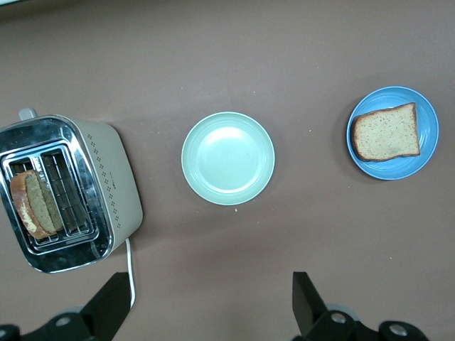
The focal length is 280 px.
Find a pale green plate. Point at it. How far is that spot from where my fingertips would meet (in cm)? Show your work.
Where the fingertips would meet: pixel (212, 277), depth: about 16.4 cm
Pale green plate: pixel (227, 158), depth: about 60.0 cm
Ahead = object depth - fingertip depth = 60.0 - 16.4 = 43.6 cm
Right of the fingertips: about 0.6 cm
Down from the fingertips: about -9.6 cm
Distance = sqrt(ahead^2 + right^2 + down^2) = sqrt(43.6^2 + 0.6^2 + (-9.6)^2) = 44.6 cm
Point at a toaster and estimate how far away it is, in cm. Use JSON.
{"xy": [114, 184], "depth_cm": 49.1}
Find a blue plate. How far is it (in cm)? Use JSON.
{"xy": [421, 106], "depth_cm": 58.6}
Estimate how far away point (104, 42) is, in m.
0.580
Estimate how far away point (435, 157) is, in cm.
61.1
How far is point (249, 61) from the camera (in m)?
0.587
